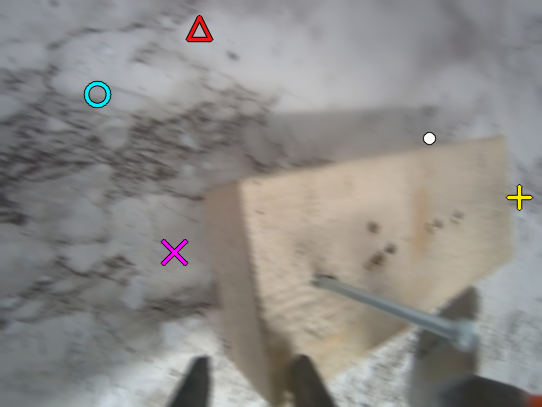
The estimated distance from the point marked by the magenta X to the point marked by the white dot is 20.0 centimeters.
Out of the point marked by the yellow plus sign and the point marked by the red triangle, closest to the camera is the point marked by the red triangle.
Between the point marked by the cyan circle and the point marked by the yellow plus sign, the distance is 37.7 centimeters.
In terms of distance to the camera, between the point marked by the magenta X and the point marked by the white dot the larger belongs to the point marked by the white dot.
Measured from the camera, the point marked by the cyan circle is 9.8 centimeters away.
